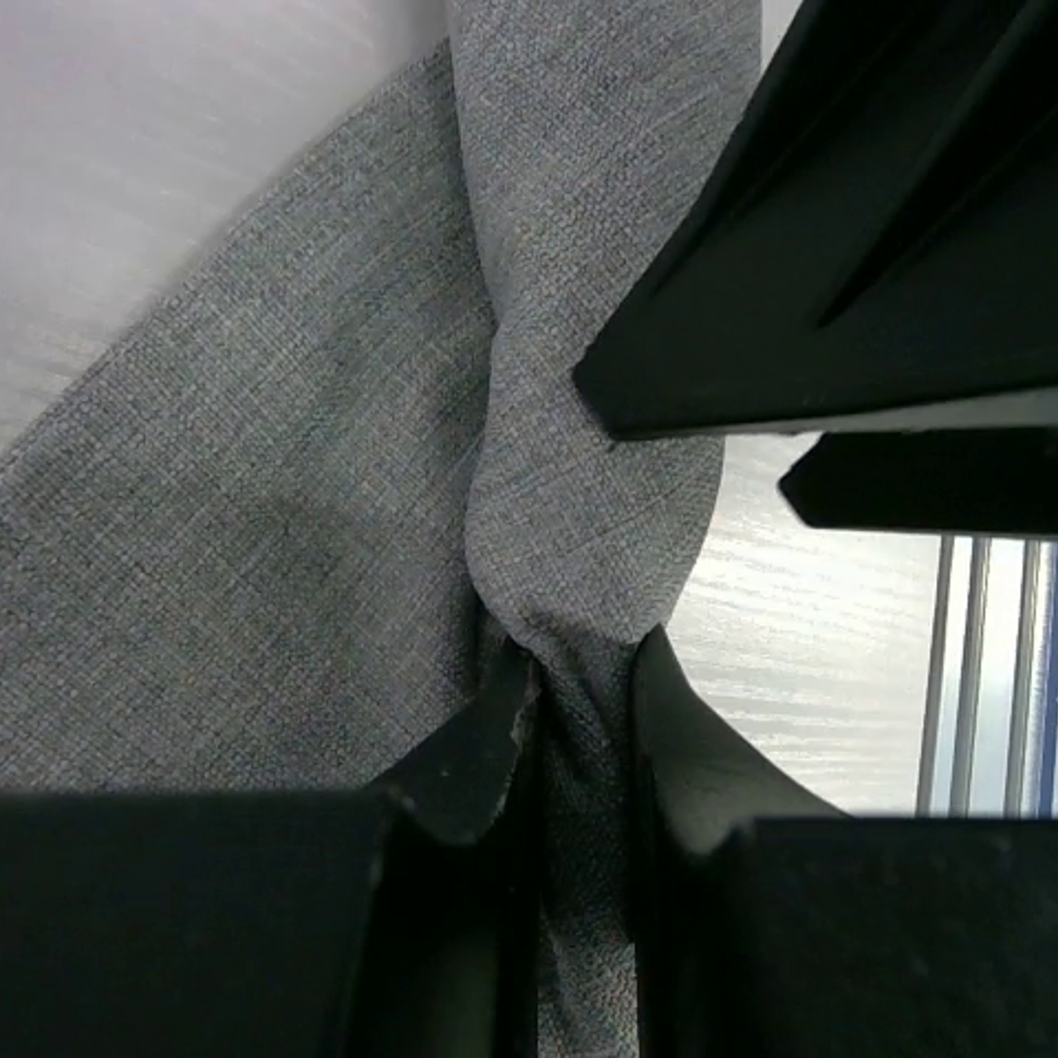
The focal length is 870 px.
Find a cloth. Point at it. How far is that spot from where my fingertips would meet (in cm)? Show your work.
Where the fingertips would meet: at (586, 641), depth ~ 14.9 cm
Cloth: at (331, 474), depth ~ 13.9 cm
Forward = object depth - fingertip depth = 13.9 - 14.9 = -1.0 cm
Right of the fingertips ~ -4.1 cm
Down from the fingertips ~ -2.8 cm
Distance = sqrt(forward**2 + right**2 + down**2) = sqrt((-1.0)**2 + (-4.1)**2 + (-2.8)**2) = 5.1 cm
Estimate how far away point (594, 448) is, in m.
0.126
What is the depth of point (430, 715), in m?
0.148
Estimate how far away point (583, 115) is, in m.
0.130
